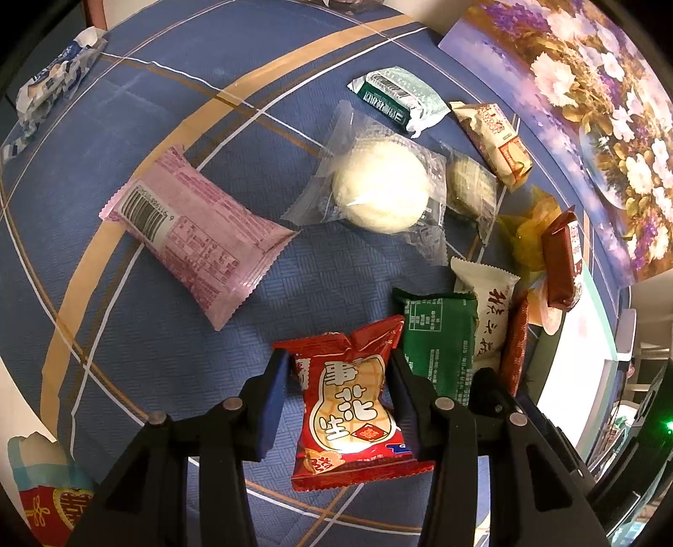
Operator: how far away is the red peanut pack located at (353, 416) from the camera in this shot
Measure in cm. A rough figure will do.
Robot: 9 cm.
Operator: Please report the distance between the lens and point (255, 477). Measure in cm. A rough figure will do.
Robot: 13 cm.
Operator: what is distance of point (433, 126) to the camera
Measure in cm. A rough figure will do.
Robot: 19 cm.
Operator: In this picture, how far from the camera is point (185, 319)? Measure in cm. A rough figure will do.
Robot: 13 cm.
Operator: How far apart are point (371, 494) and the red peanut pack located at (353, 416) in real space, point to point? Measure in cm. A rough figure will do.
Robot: 11 cm.
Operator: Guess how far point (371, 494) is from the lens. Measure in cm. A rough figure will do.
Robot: 14 cm.
